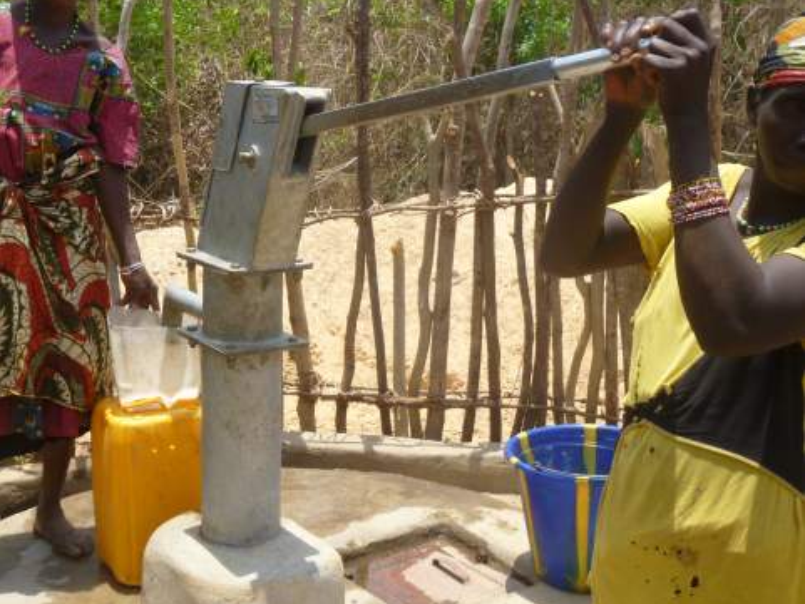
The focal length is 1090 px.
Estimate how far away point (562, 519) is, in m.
2.57
